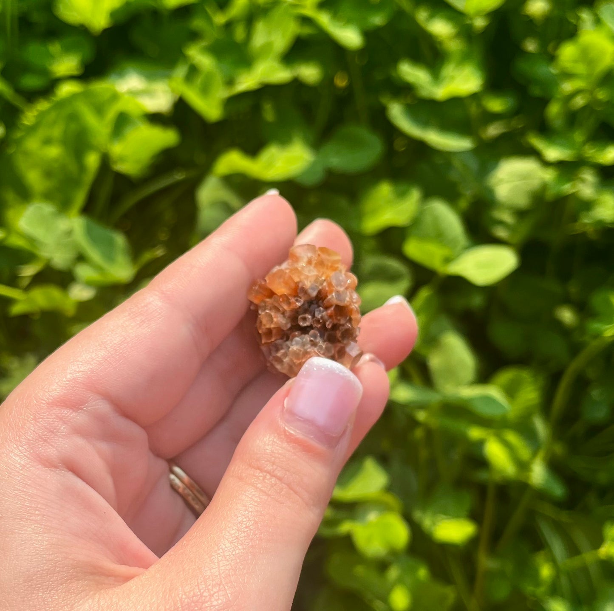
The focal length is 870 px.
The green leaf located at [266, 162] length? 36 mm.
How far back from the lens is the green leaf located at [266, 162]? 313 mm.
